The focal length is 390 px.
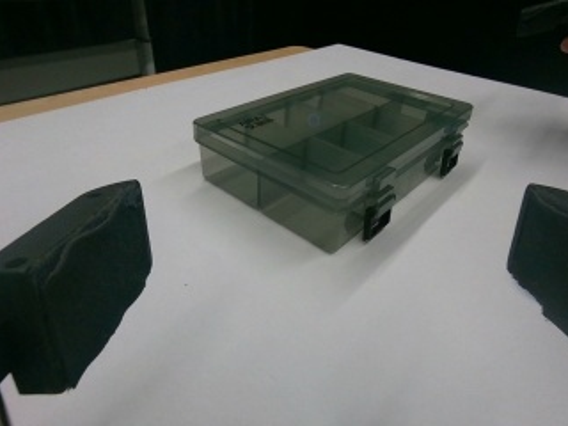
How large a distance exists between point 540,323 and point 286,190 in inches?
6.22

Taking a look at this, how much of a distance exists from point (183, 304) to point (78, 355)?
0.14 meters

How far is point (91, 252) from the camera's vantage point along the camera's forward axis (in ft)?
0.21

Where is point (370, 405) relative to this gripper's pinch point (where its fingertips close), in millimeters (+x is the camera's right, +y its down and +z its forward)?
(21, 79, 48)

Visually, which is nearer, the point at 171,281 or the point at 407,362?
the point at 407,362

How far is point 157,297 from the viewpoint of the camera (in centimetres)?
20.4

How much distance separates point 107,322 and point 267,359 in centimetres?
11.9

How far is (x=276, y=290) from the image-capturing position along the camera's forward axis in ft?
0.69

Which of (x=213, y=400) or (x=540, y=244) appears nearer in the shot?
(x=540, y=244)

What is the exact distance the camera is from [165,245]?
0.24 meters

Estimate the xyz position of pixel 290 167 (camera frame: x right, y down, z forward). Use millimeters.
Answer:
(4, -27, 228)

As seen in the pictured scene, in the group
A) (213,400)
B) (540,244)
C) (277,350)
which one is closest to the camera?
(540,244)

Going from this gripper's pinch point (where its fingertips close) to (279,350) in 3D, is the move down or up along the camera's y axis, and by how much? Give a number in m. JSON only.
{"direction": "down", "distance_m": 0.062}

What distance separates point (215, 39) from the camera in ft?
6.33

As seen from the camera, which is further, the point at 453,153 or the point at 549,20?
the point at 549,20

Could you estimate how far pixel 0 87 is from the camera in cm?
151.2

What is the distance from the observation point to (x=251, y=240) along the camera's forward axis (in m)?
0.24

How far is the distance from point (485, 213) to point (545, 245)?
22.6cm

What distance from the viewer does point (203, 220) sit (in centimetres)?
25.9

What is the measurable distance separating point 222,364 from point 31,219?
6.62 inches

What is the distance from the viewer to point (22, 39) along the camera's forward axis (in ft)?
4.89

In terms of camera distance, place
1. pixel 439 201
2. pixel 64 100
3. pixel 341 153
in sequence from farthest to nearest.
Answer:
pixel 64 100 > pixel 439 201 > pixel 341 153

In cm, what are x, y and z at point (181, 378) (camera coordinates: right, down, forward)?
(-4.4, 7.1, 16.7)

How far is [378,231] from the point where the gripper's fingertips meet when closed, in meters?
0.15

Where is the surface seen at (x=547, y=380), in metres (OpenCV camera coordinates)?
(0.121, 0.077, 0.170)

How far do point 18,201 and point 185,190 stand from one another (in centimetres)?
10.9

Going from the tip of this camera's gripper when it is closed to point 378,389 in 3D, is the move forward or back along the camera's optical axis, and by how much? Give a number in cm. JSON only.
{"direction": "forward", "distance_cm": 5.4}
